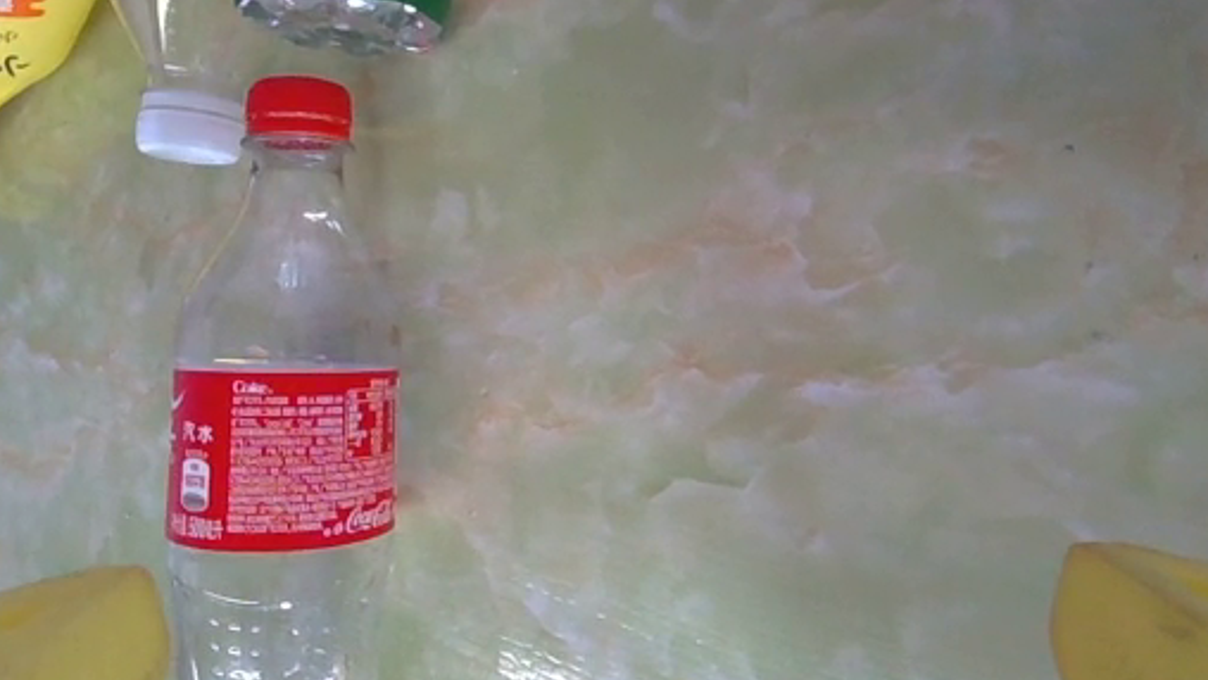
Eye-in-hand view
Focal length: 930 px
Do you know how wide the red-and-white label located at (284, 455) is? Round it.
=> 6 cm
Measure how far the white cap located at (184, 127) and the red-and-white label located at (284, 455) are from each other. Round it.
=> 12 cm
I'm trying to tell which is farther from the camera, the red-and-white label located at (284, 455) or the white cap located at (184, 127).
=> The white cap
